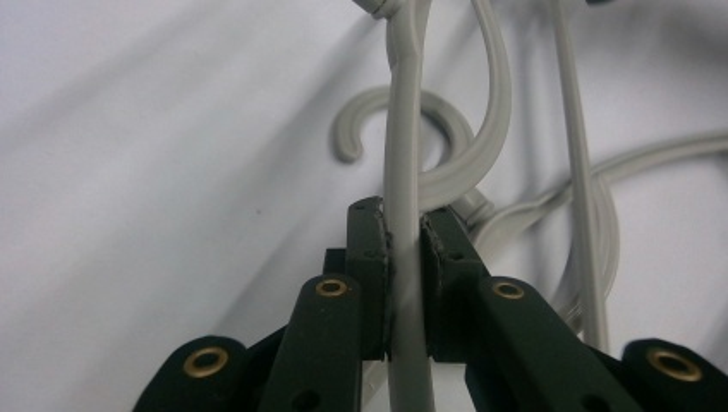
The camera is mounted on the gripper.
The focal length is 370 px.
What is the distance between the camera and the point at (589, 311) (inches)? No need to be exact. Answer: 6 in
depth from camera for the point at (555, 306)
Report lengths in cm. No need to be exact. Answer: 14 cm
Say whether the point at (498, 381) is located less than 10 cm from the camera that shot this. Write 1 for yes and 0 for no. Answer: 1
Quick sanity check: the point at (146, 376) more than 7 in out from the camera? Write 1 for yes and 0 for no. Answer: 0
